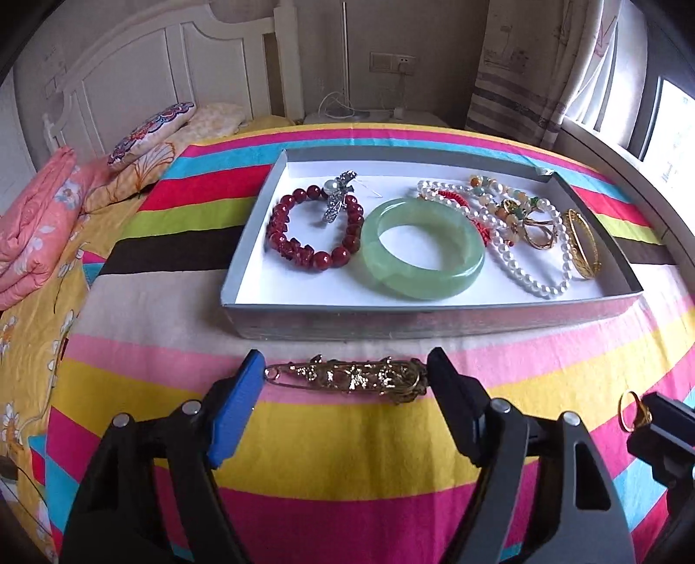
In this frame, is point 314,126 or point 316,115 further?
point 316,115

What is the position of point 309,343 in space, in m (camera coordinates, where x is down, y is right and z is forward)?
(0.030, -0.019, 0.133)

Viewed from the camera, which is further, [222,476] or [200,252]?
[200,252]

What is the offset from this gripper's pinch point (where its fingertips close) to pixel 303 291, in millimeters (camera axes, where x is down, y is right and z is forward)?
(-31, -24, 20)

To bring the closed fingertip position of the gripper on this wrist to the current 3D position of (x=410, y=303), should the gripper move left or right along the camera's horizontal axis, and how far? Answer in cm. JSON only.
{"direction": "right", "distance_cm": 3.5}

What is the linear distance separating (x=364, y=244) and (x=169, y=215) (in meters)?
0.201

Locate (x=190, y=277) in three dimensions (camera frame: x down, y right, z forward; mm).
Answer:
(-5, -109, 164)

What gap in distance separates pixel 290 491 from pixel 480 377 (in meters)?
0.106

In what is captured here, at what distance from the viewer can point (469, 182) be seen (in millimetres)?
230

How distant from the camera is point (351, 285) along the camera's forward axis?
0.153 meters

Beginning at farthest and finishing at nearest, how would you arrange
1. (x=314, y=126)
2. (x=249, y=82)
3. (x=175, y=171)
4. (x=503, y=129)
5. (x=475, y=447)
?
1. (x=249, y=82)
2. (x=503, y=129)
3. (x=314, y=126)
4. (x=175, y=171)
5. (x=475, y=447)

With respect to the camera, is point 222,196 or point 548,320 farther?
point 222,196

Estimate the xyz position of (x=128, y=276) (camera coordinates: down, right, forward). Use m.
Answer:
(-0.007, -0.181, 0.168)

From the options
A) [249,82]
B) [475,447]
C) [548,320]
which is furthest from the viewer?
[249,82]

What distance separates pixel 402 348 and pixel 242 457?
0.095 metres

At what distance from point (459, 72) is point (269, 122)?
30.50 inches

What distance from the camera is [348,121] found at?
762mm

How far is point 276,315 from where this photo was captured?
0.113 meters

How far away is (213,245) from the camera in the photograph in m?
0.184

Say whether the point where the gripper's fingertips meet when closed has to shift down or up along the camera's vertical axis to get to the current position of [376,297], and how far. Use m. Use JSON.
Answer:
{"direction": "up", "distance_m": 0.028}

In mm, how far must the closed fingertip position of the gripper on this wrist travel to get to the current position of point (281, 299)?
48

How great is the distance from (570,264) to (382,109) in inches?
38.63

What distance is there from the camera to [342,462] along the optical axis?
0.321 ft

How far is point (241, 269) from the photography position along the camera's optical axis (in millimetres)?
133

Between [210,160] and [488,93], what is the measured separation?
0.808 meters

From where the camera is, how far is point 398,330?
122mm

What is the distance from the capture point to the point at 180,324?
141 millimetres
